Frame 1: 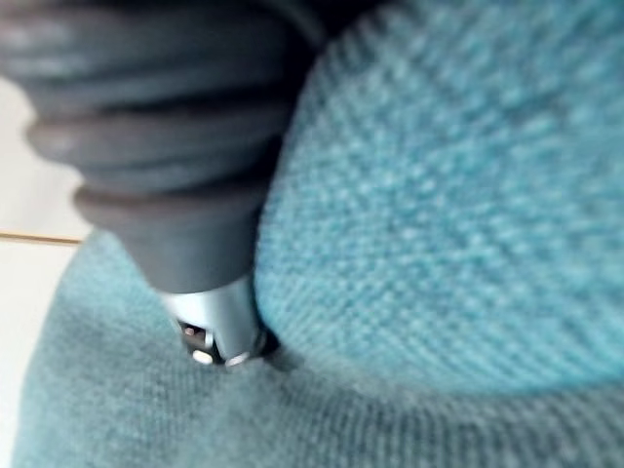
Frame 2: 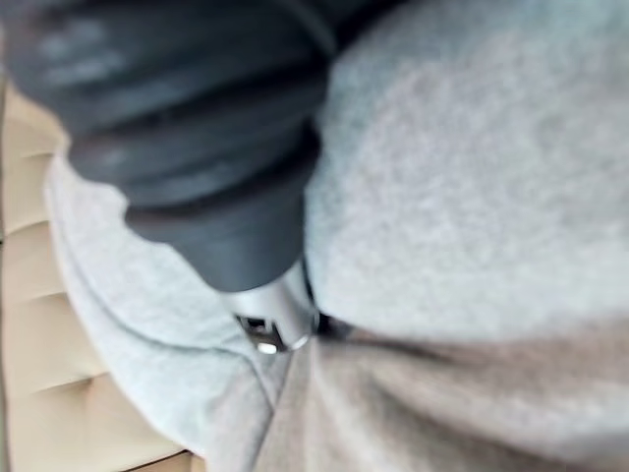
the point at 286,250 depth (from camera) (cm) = 7.2
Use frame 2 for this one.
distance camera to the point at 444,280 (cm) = 8.1
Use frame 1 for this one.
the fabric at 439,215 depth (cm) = 6.4
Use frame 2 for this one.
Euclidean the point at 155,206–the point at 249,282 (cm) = 2.6
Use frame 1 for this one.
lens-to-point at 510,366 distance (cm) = 6.2
